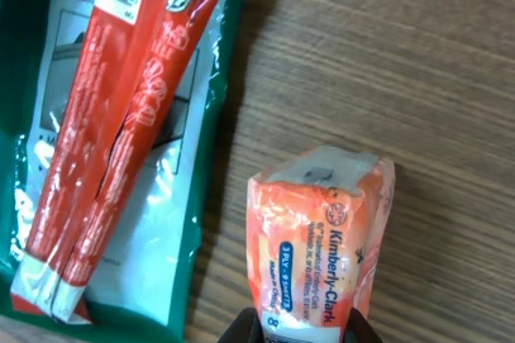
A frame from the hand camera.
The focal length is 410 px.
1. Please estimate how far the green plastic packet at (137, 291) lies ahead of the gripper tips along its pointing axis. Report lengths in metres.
about 0.043 metres
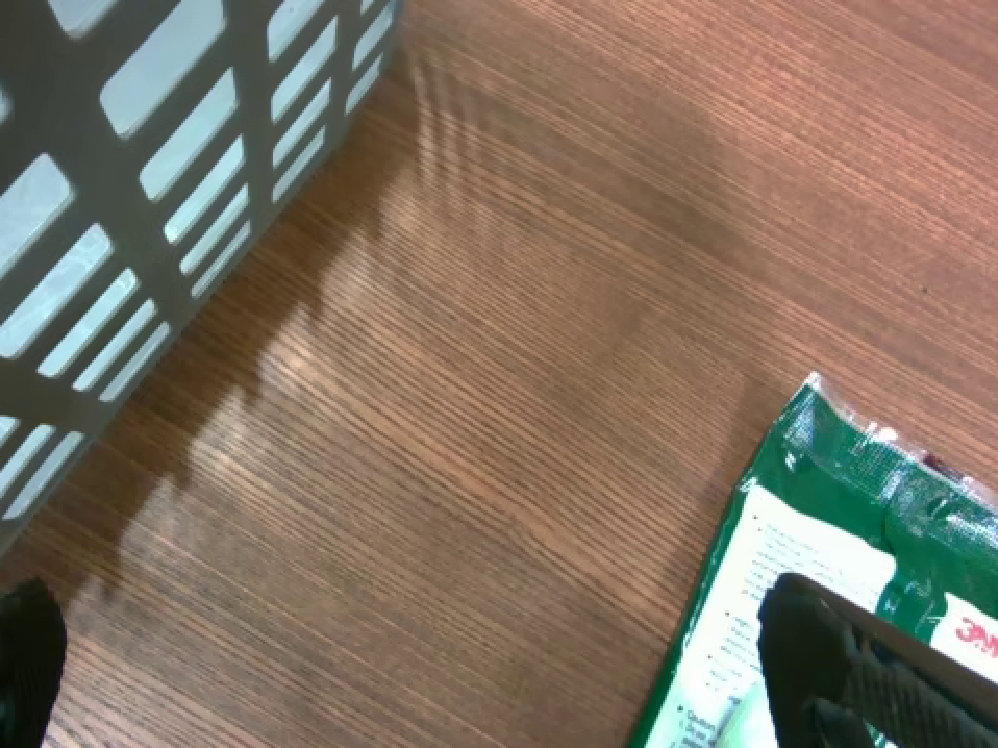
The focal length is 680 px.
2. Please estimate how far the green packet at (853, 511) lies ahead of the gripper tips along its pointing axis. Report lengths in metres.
about 0.118 metres
